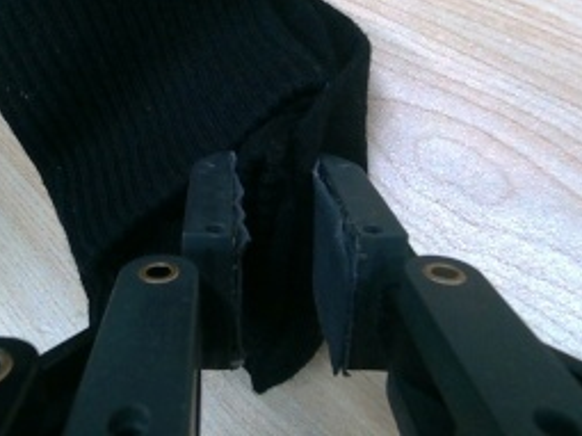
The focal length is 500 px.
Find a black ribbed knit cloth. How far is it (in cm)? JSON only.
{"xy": [158, 53], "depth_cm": 10.4}
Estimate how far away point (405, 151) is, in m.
0.128
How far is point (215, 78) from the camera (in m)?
0.105
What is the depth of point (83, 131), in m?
0.105
